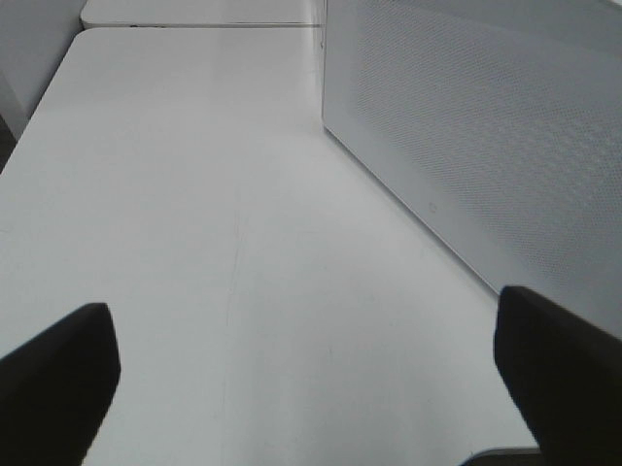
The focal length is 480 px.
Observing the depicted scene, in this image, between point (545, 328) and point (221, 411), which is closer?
point (545, 328)

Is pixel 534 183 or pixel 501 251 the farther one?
pixel 501 251

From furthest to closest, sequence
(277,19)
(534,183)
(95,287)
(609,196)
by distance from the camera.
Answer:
(277,19)
(95,287)
(534,183)
(609,196)

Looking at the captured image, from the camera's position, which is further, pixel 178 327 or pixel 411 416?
pixel 178 327

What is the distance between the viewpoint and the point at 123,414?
340 mm

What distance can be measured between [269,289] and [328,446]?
13.1 centimetres

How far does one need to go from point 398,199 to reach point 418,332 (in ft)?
0.465

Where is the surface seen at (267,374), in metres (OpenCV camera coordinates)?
(-0.031, 0.121, 0.359)

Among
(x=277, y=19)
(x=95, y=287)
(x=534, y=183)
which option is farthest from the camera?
(x=277, y=19)

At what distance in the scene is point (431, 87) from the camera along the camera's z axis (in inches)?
14.68

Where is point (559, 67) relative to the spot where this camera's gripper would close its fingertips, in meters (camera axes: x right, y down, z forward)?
(0.143, -0.115, 0.157)

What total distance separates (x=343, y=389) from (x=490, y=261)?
156mm

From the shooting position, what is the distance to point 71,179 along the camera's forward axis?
19.43 inches

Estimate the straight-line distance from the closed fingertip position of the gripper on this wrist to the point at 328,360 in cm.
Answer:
25.9

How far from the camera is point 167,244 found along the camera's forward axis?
1.439 ft

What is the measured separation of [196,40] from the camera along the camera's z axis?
672mm

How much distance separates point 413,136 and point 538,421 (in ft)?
1.081

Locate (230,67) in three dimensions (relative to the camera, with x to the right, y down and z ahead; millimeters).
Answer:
(-102, -189, 629)

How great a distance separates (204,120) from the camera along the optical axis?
21.93 inches

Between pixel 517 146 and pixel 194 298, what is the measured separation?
27.3 cm

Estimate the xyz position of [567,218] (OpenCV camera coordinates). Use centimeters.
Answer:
(16.6, 0.5, 31.1)

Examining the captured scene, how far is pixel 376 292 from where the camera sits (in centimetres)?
40.5

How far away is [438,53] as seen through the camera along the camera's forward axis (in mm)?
352

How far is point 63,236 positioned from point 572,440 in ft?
1.466

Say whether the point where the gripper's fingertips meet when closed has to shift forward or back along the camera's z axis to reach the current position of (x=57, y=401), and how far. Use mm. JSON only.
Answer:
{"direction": "back", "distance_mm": 26}

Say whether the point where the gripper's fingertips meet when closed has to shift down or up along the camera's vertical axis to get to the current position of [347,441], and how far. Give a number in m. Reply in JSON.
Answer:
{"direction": "down", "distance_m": 0.124}

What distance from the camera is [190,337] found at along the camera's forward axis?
37.8 centimetres
